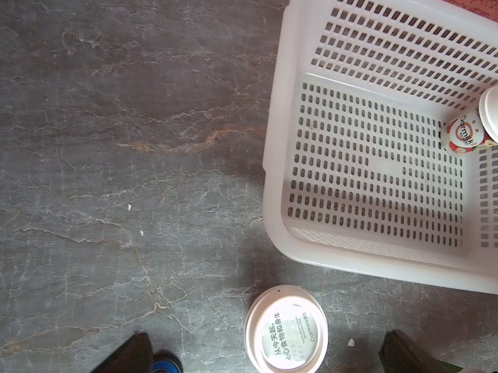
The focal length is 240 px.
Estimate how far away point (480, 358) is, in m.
0.320
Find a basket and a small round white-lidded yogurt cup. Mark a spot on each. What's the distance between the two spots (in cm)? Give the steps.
Basket: at (484, 220), depth ≈ 33.1 cm
Small round white-lidded yogurt cup: at (285, 321), depth ≈ 21.1 cm
Difference across the image ≈ 29.1 cm
Depth difference = 33.1 - 21.1 = 12.0 cm
Straight-line distance = √(difference across the image² + depth difference²) = √(29.1² + 12.0²) = 31.5 cm
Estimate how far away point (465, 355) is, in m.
0.316
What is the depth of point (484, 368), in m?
0.319
